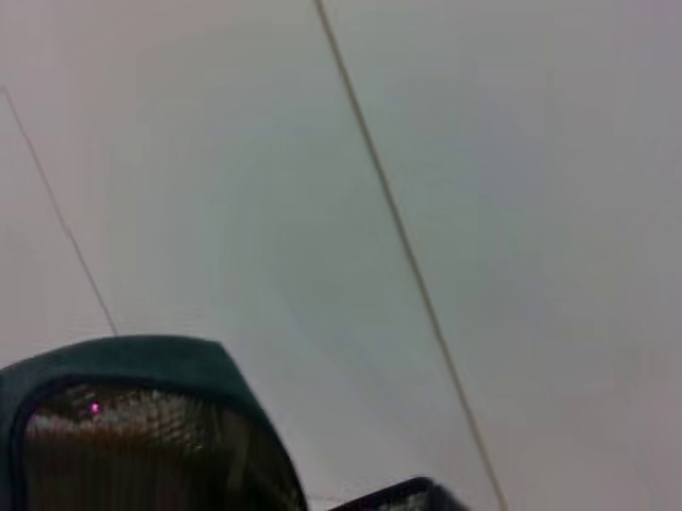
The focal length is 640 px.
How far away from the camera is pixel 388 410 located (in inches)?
16.95

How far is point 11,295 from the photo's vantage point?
2.417 feet

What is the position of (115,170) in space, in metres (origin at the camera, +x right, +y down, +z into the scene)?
(-0.190, -0.071, 0.531)

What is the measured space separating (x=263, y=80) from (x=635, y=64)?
0.217m

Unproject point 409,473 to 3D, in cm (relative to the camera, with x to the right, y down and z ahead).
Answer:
(4.2, 14.6, 43.9)

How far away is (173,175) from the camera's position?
0.487 meters

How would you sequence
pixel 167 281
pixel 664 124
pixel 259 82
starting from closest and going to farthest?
pixel 664 124 → pixel 259 82 → pixel 167 281

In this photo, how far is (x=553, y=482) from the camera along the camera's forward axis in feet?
1.198

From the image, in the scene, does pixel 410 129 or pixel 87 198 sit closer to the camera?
pixel 410 129

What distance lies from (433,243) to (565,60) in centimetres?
11.7

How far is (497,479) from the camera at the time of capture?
393 mm

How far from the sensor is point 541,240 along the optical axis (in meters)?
0.321

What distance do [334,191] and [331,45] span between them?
84 mm

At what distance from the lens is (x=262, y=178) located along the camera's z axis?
430 mm

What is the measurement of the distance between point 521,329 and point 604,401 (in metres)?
0.053

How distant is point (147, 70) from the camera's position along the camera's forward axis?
1.526 feet

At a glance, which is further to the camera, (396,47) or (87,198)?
(87,198)

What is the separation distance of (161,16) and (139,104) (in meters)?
0.073

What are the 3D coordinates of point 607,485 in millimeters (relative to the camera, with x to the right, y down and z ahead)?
(137, 121, 345)

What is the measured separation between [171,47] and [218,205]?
4.40 inches

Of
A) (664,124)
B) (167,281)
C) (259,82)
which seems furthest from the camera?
(167,281)

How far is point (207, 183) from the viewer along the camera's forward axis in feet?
1.530

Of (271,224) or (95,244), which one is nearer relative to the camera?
(271,224)
